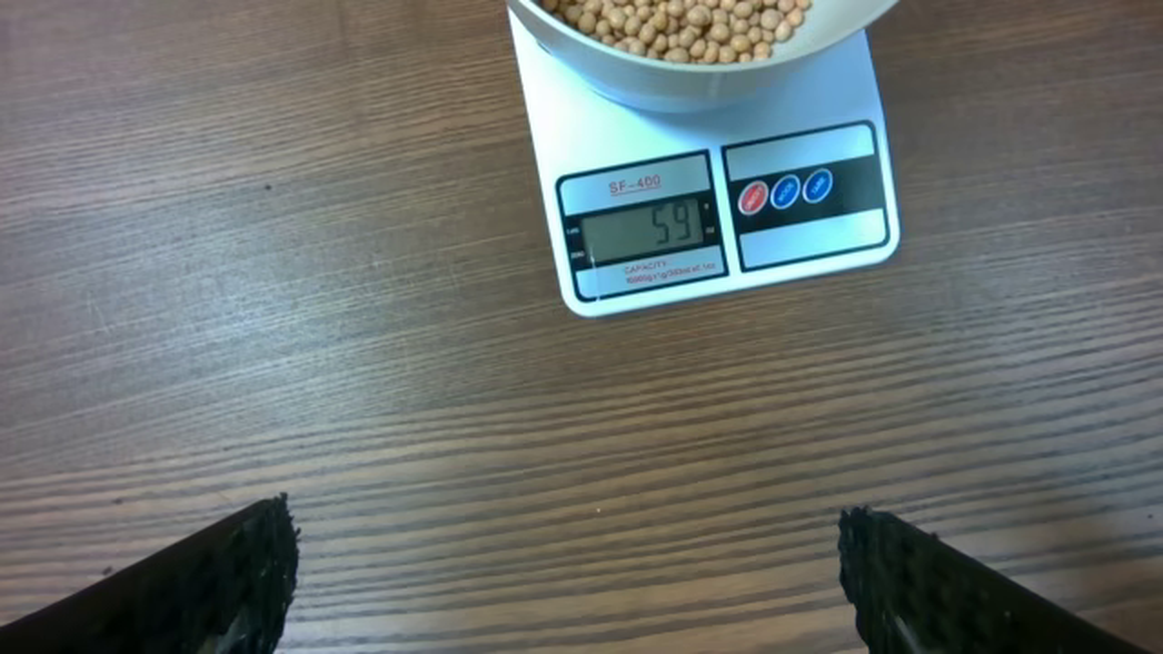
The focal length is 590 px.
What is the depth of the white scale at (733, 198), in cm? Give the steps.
Actual span: about 15.1 cm
Opposite edges: (539, 168), (880, 105)
Apparent span = sqrt((880 - 539)^2 + (168 - 105)^2) = 347 px
Depth = focal length * actual span / apparent span = 590 * 15.1 / 347 = 25.7 cm
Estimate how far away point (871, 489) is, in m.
0.27
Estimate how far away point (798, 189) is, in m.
0.26
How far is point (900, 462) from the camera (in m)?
0.27
